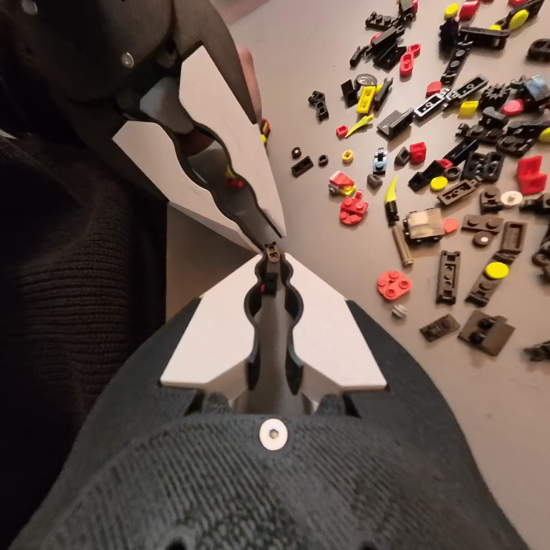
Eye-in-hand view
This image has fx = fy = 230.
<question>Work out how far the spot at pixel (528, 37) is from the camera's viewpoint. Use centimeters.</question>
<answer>13.9 cm.</answer>
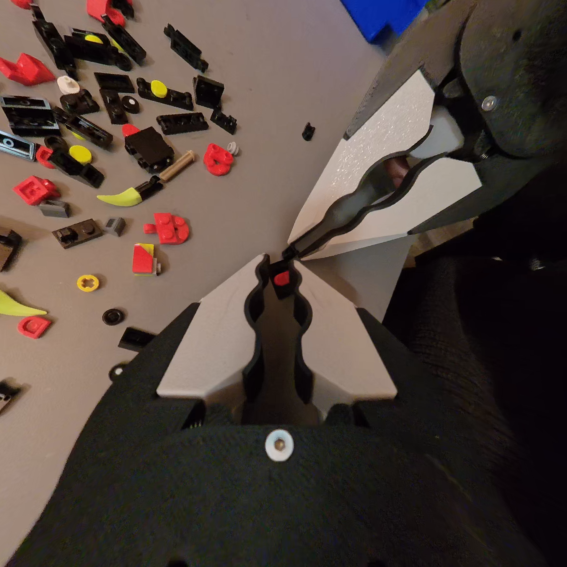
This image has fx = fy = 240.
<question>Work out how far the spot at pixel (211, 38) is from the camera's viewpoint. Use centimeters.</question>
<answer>16.2 cm.</answer>
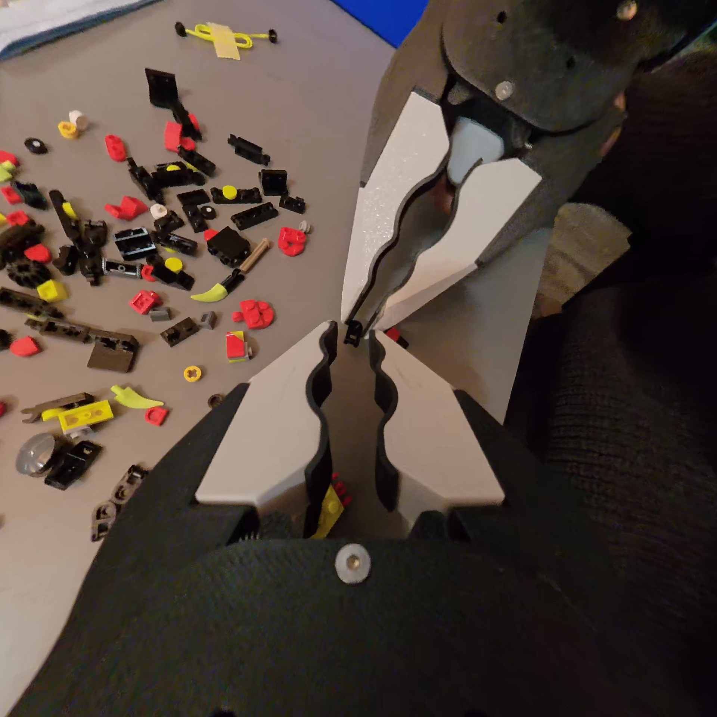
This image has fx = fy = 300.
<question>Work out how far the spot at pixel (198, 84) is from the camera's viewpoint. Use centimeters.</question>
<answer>20.5 cm.</answer>
